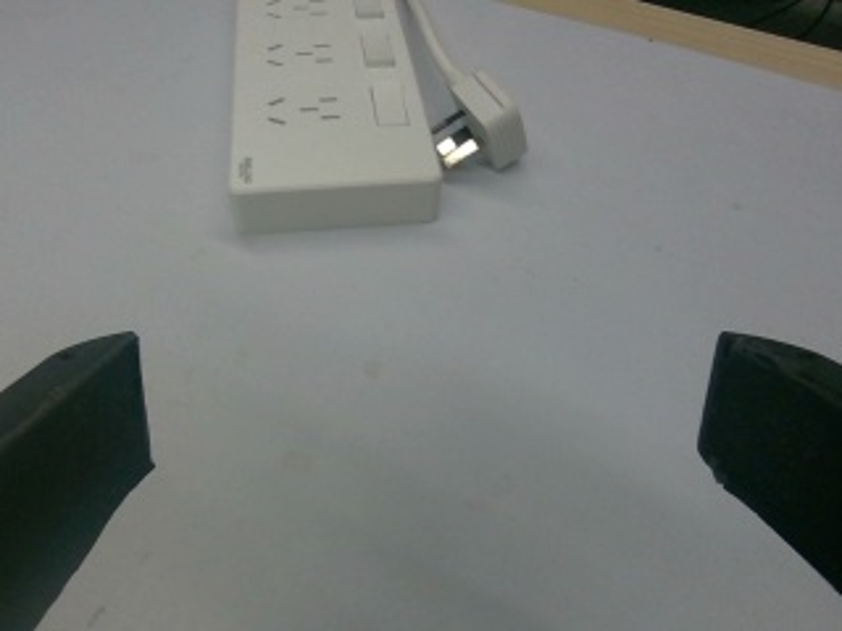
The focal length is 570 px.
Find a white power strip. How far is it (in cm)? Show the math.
Position in the image: (335, 166)
Edge pixels: (235, 115), (424, 115)
Apparent span = 424 - 235 = 189 px
Physical span ≈ 8.3 cm
Depth = focal length · physical span / apparent span = 570 · 8.3 / 189 = 25.0 cm
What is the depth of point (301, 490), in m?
0.180
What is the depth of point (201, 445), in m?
0.188
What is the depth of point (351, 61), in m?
0.275
